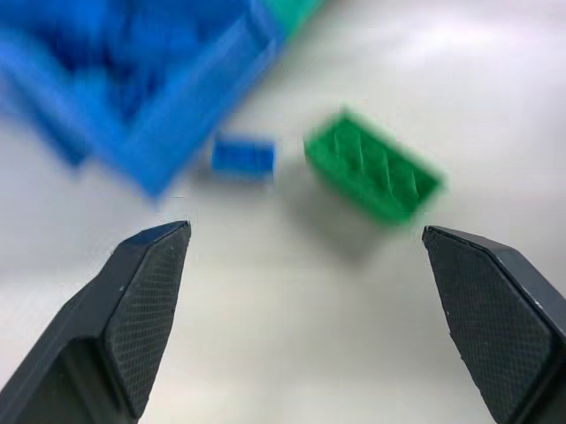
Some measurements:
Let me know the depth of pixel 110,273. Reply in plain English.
Maybe 6.7 centimeters.
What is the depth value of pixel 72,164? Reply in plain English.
The camera is 15.9 centimeters from pixel 72,164.
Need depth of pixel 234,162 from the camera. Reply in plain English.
Estimated at 16.9 centimeters.
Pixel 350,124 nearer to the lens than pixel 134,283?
no
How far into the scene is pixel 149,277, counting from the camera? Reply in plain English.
Depth: 7.2 centimeters.
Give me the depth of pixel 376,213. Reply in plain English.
Roughly 16.8 centimeters from the viewpoint.
